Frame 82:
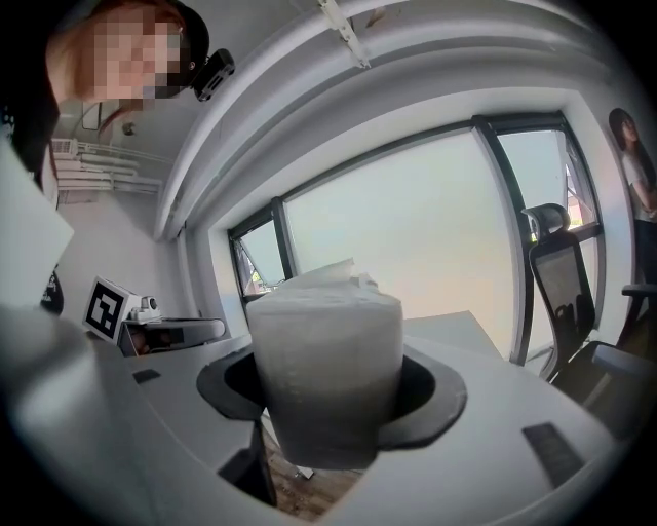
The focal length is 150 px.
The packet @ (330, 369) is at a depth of 6.2 centimetres.
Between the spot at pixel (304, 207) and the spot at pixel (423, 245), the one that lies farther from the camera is the spot at pixel (304, 207).
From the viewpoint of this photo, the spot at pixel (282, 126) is 75.5 centimetres away.
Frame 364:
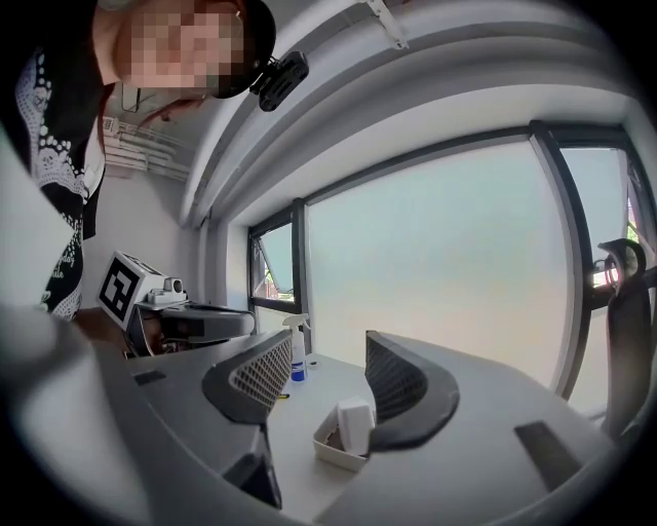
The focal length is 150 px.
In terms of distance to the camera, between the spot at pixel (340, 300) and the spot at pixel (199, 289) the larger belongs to the spot at pixel (199, 289).
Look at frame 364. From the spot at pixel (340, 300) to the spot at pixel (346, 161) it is 84.4 centimetres.
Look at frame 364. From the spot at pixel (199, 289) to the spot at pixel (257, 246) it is 99.7 centimetres.
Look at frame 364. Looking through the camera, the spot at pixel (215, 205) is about 162.5 centimetres away.
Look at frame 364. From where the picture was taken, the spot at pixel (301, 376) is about 45.4 centimetres away.
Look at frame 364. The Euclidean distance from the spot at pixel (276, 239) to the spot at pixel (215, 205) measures 99.3 centimetres.
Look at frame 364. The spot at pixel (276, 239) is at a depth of 156.8 centimetres.
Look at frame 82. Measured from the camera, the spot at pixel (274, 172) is 89.8 centimetres away.
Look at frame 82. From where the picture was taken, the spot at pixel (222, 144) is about 69.1 centimetres away.
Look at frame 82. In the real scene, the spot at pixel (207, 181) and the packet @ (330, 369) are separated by 143.9 centimetres, point to point.
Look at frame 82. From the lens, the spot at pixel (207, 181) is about 93.7 centimetres away.
